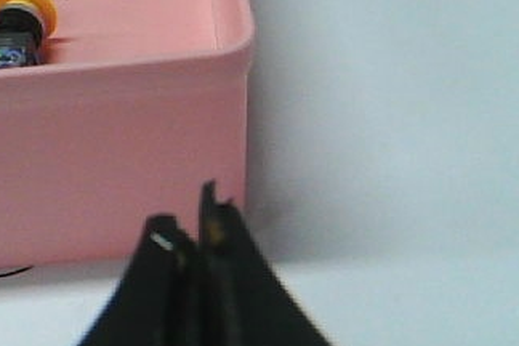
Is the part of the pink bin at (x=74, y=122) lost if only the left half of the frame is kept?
No.
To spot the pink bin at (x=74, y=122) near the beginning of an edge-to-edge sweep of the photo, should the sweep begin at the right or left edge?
Left.
